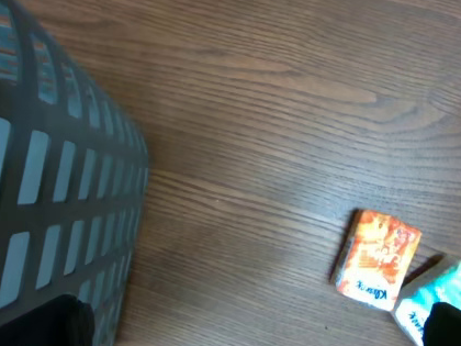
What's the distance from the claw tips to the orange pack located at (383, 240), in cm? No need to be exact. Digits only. 24
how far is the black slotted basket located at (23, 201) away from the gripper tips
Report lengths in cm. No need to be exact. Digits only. 9
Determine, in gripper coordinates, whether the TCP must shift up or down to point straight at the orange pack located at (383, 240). down
